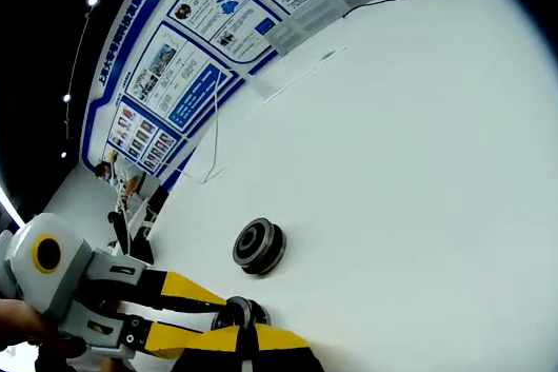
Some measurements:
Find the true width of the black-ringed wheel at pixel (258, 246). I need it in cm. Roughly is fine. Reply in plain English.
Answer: The breadth of the black-ringed wheel at pixel (258, 246) is about 4 cm.
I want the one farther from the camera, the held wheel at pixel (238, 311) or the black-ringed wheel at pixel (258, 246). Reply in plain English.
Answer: As for the held wheel at pixel (238, 311) and the black-ringed wheel at pixel (258, 246), the farther away is the black-ringed wheel.
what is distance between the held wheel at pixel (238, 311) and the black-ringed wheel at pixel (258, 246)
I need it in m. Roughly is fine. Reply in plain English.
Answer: The straight-line distance between the held wheel at pixel (238, 311) and the black-ringed wheel at pixel (258, 246) is 0.05 m.
